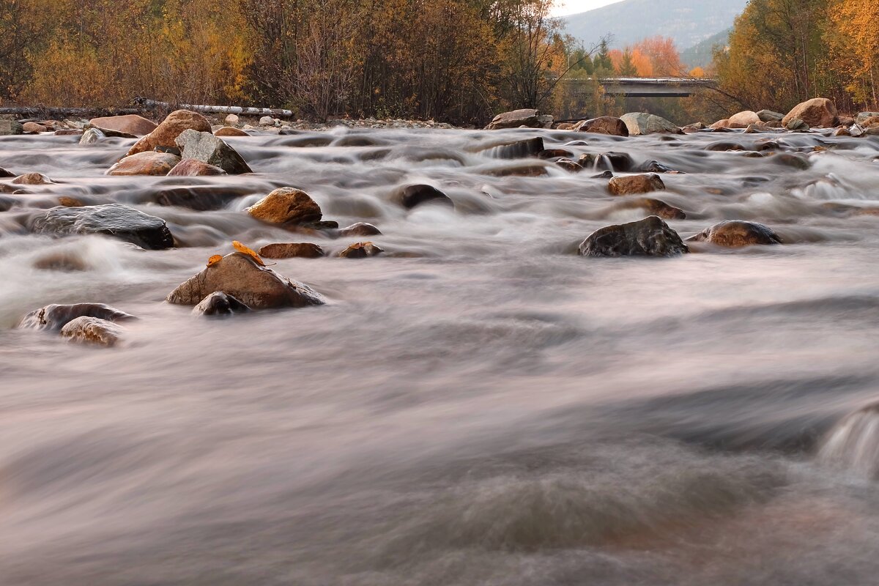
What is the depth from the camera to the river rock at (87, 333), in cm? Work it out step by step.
Edges: (61, 328), (119, 337)
Physical size parallel to the image plane ≈ 25.0 cm
Size in the image = √((119 − 61)² + (337 − 328)²) = 59 px
Focal length ≈ 830 px
Distance from the camera = focal length × physical size / size in the image = 830 × 25.0 / 59 = 351.7 cm
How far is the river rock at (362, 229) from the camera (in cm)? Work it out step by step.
Edges: (338, 232), (380, 231)
Physical size parallel to the image plane ≈ 33.0 cm
Size in the image = √((380 − 338)² + (232 − 231)²) = 42 px
Distance from the camera = focal length × physical size / size in the image = 830 × 33.0 / 42 = 652.1 cm
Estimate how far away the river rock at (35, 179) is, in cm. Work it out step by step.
Edges: (11, 181), (54, 182)
Physical size parallel to the image plane ≈ 39.7 cm
Size in the image = √((54 − 11)² + (182 − 181)²) = 43 px
Distance from the camera = focal length × physical size / size in the image = 830 × 39.7 / 43 = 766.3 cm
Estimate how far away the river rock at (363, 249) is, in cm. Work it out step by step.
Edges: (338, 254), (383, 250)
Physical size parallel to the image plane ≈ 30.2 cm
Size in the image = √((383 − 338)² + (254 − 250)²) = 45 px
Distance from the camera = focal length × physical size / size in the image = 830 × 30.2 / 45 = 557.0 cm
